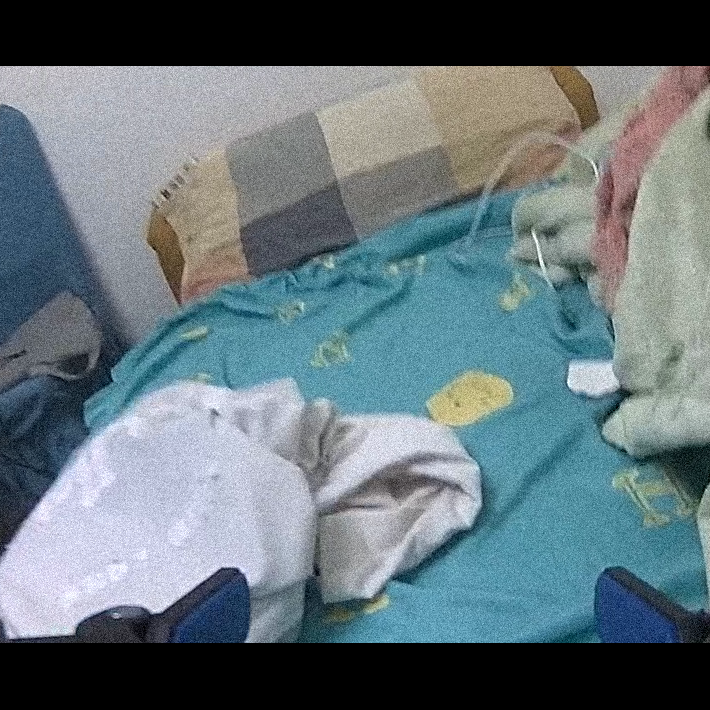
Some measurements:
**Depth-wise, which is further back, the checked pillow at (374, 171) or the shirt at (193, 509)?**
The checked pillow

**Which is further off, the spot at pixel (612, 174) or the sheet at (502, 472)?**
The spot at pixel (612, 174)

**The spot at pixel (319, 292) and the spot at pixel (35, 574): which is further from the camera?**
The spot at pixel (319, 292)

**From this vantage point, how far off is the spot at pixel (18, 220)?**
133.5cm

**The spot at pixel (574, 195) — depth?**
67.5cm

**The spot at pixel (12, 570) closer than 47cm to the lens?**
Yes

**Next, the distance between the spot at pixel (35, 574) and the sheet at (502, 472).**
30.3cm

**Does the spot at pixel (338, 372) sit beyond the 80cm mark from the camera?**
No

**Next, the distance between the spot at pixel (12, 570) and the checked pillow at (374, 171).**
81.0cm

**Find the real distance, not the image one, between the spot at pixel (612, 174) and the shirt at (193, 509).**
45.9cm

